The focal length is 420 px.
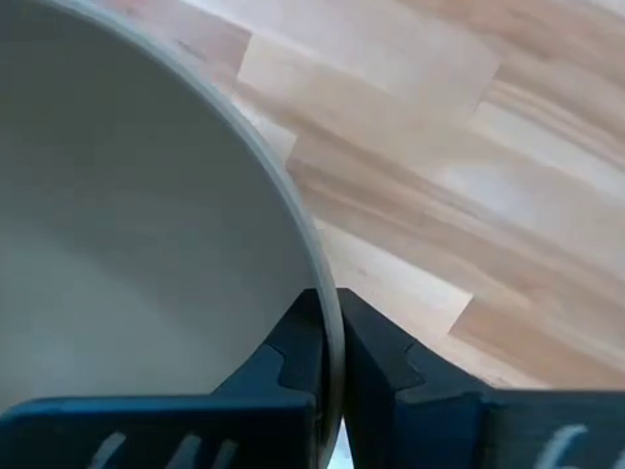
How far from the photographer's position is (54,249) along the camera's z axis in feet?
0.41

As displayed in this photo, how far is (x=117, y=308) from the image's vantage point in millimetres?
127

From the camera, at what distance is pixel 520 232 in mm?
252

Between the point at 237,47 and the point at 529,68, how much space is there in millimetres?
163

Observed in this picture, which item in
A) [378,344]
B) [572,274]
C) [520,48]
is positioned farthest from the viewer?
[572,274]

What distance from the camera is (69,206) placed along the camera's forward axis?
0.12 meters

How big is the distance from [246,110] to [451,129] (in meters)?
0.12

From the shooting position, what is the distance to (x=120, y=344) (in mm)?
129

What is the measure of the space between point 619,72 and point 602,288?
11.8 centimetres

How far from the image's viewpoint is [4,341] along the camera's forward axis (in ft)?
0.43

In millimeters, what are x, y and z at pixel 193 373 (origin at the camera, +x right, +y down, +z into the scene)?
(-36, 42, 125)

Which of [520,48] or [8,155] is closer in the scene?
[8,155]

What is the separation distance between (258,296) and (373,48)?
180mm

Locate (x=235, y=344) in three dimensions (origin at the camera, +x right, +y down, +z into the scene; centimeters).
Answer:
(-2.2, 3.1, 12.0)

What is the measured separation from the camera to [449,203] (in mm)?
255

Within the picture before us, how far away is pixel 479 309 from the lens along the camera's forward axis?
27.2cm

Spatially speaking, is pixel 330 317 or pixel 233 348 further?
pixel 233 348

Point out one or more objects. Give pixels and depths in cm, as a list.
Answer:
- grey bowl [61,235]: 12.3 cm
